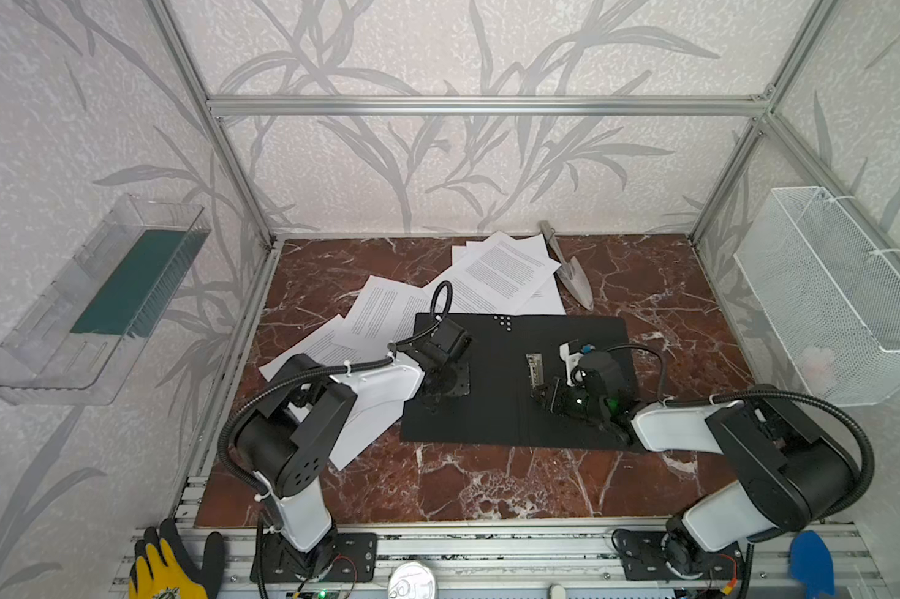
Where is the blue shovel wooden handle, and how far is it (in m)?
(810, 557), 0.766 m
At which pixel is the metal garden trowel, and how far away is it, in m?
(570, 269), 1.161 m
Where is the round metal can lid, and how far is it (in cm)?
(412, 588), 68.1 cm
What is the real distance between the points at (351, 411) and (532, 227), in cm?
87.6
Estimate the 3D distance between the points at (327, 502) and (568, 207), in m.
0.898
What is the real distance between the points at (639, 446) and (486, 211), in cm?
72.6
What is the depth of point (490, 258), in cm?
118.8
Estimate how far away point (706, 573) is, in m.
0.733
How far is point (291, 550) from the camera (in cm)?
63.7
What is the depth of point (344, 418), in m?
0.503
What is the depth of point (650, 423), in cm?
65.2
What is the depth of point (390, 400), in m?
0.621
